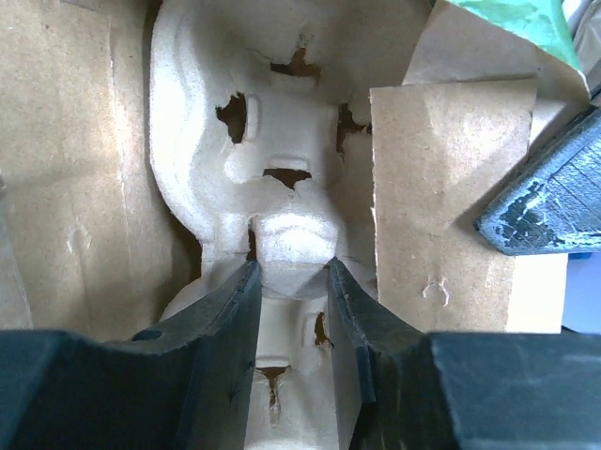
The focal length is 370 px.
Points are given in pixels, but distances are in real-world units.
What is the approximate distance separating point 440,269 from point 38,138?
0.110 metres

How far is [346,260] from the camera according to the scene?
0.145 metres

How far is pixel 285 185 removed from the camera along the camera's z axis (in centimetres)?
14.8

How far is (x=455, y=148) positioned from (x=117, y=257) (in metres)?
0.106

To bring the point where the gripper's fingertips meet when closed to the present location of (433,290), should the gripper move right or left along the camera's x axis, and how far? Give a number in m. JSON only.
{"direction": "right", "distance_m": 0.042}

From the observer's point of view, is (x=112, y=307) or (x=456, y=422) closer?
(x=456, y=422)

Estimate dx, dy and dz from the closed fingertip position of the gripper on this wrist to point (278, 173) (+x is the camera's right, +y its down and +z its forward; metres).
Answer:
(-0.007, -0.039, 0.004)

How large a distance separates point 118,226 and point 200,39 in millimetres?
64

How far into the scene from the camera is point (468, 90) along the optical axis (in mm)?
95

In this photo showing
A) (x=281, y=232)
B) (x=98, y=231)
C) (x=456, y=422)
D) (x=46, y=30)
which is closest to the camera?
(x=456, y=422)

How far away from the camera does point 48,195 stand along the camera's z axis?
91 mm

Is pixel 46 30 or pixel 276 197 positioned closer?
pixel 46 30

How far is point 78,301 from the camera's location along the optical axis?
103 millimetres

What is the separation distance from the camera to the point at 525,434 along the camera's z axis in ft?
0.094

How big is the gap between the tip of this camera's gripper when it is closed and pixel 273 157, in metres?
0.046

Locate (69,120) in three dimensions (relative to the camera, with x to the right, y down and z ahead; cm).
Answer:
(-6.1, -2.6, 9.4)

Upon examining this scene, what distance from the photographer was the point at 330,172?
0.154m

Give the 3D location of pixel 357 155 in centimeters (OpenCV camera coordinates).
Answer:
(2.0, -2.7, 14.7)

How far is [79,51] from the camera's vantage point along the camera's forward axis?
0.309ft

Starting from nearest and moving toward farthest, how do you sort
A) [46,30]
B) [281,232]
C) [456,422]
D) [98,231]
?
[456,422] < [46,30] < [98,231] < [281,232]

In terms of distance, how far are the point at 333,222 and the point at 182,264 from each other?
2.59 inches

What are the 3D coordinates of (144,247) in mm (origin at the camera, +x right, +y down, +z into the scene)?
(-57, 8, 129)

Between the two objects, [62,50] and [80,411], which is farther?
[62,50]

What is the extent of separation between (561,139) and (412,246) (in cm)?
4.5

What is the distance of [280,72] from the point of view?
0.143m

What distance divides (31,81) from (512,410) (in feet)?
0.354
